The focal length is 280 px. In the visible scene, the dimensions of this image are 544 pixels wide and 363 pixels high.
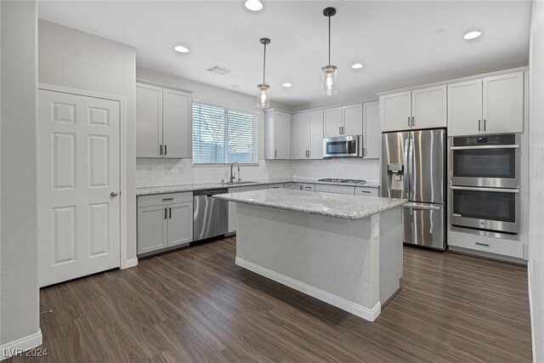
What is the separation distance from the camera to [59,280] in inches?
118

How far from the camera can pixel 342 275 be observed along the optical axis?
248cm

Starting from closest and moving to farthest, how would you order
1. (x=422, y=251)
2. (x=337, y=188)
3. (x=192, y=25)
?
(x=192, y=25) → (x=422, y=251) → (x=337, y=188)

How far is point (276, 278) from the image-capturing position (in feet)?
9.91

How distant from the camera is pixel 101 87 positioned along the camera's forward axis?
3221 millimetres

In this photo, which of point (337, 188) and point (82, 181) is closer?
point (82, 181)

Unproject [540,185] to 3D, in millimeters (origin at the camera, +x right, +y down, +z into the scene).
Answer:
(1368, 22, 1434)

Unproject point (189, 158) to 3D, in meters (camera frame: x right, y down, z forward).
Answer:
(-1.36, -0.38, 4.66)

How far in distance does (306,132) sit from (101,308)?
16.0ft

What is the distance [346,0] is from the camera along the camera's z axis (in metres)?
2.49

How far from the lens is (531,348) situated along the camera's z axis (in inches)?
77.1

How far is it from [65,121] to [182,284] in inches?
83.3

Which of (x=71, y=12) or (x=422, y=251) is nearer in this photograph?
(x=71, y=12)

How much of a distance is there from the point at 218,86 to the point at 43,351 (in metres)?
4.37

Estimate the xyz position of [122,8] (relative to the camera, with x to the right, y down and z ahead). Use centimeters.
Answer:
(-139, -162, 262)

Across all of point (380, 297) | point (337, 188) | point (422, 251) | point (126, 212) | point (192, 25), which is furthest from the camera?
point (337, 188)

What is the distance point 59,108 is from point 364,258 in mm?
3333

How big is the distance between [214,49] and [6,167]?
249 cm

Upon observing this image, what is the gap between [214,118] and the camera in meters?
5.30

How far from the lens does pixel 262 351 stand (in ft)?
6.42

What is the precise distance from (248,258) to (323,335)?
55.3 inches

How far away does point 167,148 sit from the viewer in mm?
4188
